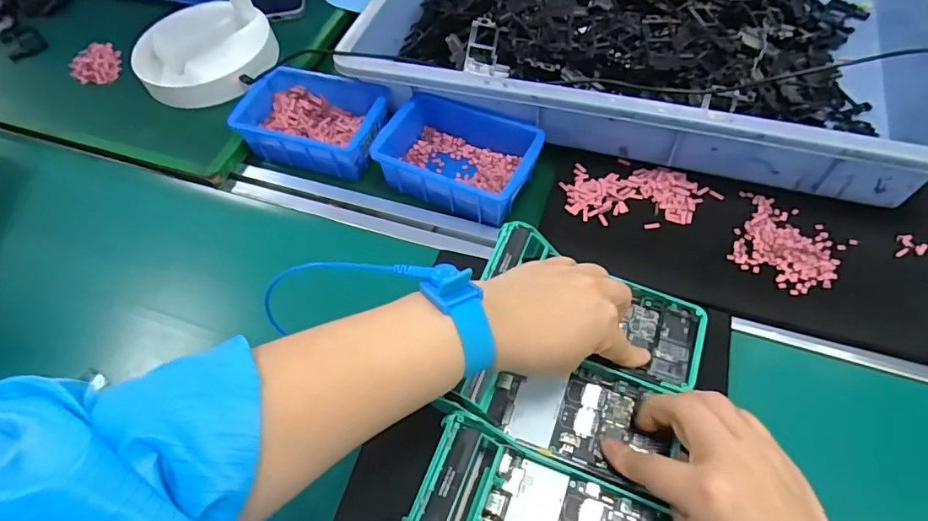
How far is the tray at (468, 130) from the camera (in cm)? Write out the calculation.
Opposite edges: (382, 128), (526, 183)
Real span ≈ 15.2 cm
Span in pixels = √((526 − 382)² + (183 − 128)²) = 154 px
Focal length ≈ 510 px
Distance from the camera = focal length × real span ÷ span in pixels = 510 × 15.2 ÷ 154 = 50.3 cm
